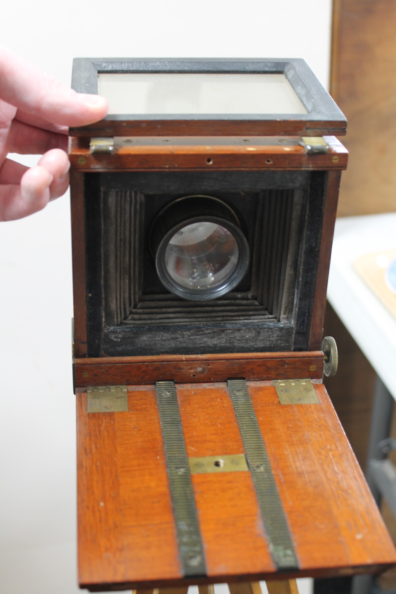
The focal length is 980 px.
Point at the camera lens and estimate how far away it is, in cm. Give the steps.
Position in the image: (198, 248)
Opposite edges: (182, 198), (216, 296)
Span in the image = √((216 − 182)² + (296 − 198)²) = 104 px
Physical span ≈ 6.2 cm
Distance from the camera = focal length × physical span / span in the image = 980 × 6.2 / 104 = 58.4 cm
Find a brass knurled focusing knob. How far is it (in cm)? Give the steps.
Position in the image: (330, 356)
Opposite edges: (329, 336), (331, 376)
Span in the image = √((331 − 329)² + (376 − 336)²) = 40 px
Physical span ≈ 2.5 cm
Distance from the camera = focal length × physical span / span in the image = 980 × 2.5 / 40 = 61.2 cm
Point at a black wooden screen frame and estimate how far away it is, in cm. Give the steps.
Position in the image: (278, 122)
Opposite edges: (72, 86), (340, 110)
Span in the image = √((340 − 72)² + (110 − 86)²) = 269 px
Physical span ≈ 15.4 cm
Distance from the camera = focal length × physical span / span in the image = 980 × 15.4 / 269 = 56.1 cm
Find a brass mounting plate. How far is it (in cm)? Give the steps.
Position in the image: (218, 464)
Opposite edges: (189, 466), (246, 462)
Span in the image = √((246 − 189)² + (466 − 462)²) = 57 px
Physical span ≈ 3.1 cm
Distance from the camera = focal length × physical span / span in the image = 980 × 3.1 / 57 = 53.3 cm
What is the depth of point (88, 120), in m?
0.520
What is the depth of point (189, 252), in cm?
59.1
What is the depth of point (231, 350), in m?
0.599
